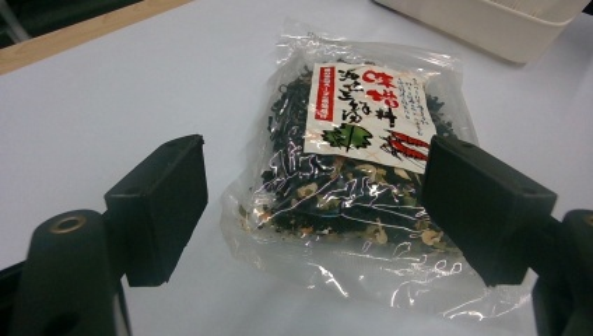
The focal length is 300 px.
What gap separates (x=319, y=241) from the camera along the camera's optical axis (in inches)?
6.97

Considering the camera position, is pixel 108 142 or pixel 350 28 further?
pixel 350 28

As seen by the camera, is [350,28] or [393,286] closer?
[393,286]

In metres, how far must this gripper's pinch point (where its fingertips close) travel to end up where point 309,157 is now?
0.09

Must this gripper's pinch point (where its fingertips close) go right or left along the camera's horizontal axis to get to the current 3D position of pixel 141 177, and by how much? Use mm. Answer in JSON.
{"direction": "left", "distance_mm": 43}

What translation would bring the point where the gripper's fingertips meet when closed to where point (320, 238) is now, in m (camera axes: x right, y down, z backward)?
(0.010, 0.046, -0.070)

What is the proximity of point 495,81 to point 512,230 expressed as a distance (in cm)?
30.8

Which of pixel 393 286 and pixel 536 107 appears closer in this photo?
pixel 393 286

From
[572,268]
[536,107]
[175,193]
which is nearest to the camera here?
[572,268]

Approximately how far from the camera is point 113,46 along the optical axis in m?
0.30

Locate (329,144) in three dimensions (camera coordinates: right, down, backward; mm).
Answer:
(22, -16, -204)

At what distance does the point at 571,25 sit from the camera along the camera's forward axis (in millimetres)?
404

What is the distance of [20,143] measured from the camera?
221 millimetres

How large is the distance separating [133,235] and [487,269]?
9.1 cm

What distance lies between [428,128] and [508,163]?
79 millimetres

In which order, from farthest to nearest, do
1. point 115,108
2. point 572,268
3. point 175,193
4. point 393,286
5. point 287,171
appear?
point 115,108 → point 287,171 → point 393,286 → point 175,193 → point 572,268

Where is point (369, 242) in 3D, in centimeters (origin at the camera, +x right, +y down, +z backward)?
(4.3, 4.3, -17.7)

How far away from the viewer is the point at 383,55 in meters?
0.30

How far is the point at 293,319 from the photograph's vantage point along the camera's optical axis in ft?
0.54

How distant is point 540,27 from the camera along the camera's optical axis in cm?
29.5

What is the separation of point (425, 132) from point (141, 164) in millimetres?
206

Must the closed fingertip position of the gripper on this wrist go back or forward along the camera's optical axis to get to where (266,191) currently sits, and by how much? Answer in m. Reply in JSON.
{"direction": "forward", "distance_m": 0.085}

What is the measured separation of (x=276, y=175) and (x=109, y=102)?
0.544 ft

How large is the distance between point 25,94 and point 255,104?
0.19 meters

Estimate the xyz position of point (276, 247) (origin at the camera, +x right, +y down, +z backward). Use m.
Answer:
(-0.012, 0.046, -0.179)

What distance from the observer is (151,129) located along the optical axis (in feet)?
0.79

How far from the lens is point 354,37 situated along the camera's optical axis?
339mm
